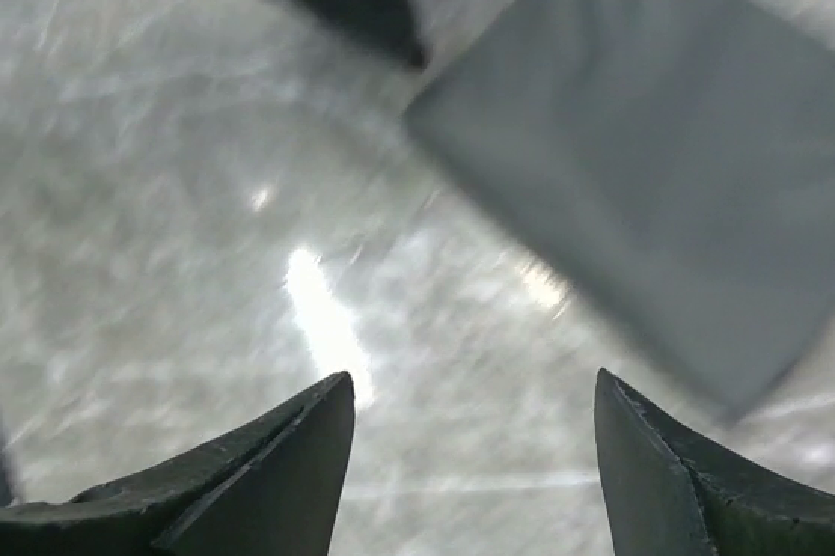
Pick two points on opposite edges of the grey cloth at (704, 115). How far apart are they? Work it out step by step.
Physical size: about 20.1 cm
Edges: (568, 275), (784, 23)
Apparent size = sqrt((784 - 568)^2 + (275 - 23)^2) = 332 px
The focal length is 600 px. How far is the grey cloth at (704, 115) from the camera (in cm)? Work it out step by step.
Distance = focal length * physical size / apparent size = 600 * 20.1 / 332 = 36.3 cm
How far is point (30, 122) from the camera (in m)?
0.405
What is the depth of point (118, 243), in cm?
38.3
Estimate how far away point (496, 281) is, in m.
0.349
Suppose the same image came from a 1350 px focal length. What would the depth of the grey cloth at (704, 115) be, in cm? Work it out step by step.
Distance = focal length * physical size / apparent size = 1350 * 20.1 / 332 = 81.7 cm
